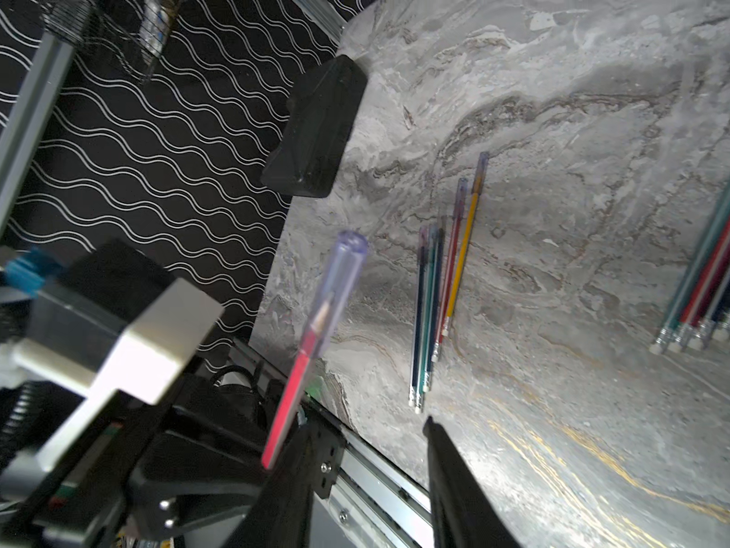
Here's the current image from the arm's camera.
Seen from the wrist camera, the yellow pencil @ column 484, row 155 is offset from the fingertips by 12.0 cm right.
The camera is separated from the yellow pencil @ column 484, row 155 by 34.4 cm.
